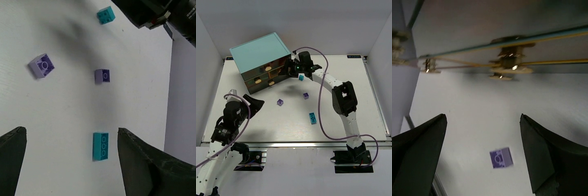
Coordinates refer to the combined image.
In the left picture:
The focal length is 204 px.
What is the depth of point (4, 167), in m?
0.107
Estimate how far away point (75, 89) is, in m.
0.443
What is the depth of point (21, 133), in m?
0.138
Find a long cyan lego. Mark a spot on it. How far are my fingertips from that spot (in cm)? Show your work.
Where the fingertips would meet: pixel (71, 131), depth ≈ 14.9 cm
Long cyan lego: pixel (100, 146), depth ≈ 47.2 cm
Ahead = object depth - fingertip depth = 47.2 - 14.9 = 32.3 cm
Right of the fingertips ≈ 5.7 cm
Down from the fingertips ≈ 6.9 cm
Total distance = √(ahead² + right² + down²) = √(32.3² + 5.7² + 6.9²) = 33.5 cm
